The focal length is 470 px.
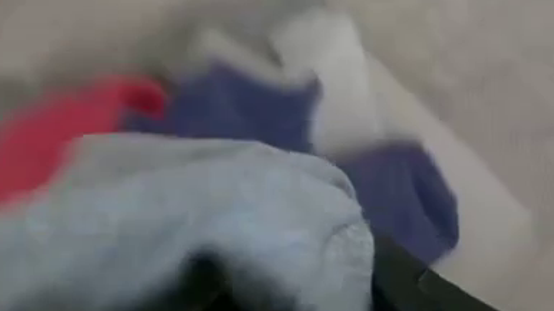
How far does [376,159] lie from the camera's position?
0.274 meters

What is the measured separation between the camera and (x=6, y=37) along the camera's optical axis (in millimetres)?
257

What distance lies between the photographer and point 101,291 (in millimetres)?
80

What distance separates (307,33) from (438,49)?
3.24 inches

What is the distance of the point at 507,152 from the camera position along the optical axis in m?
0.260

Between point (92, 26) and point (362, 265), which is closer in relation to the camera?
point (362, 265)

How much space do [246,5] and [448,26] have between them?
123 mm

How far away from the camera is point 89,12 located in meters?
0.267

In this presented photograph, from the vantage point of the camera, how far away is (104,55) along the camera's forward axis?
26.4 centimetres

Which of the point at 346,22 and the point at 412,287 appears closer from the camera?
the point at 412,287

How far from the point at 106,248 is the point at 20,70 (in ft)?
0.703

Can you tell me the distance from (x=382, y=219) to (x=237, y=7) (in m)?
0.153

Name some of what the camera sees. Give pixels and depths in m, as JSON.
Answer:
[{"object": "grey garment", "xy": [208, 228], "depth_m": 0.080}]

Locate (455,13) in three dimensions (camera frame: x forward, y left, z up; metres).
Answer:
(0.213, -0.083, 0.066)

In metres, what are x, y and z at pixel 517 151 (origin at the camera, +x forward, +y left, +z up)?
(0.253, -0.133, 0.002)

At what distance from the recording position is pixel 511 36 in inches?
7.92

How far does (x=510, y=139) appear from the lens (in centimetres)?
25.0
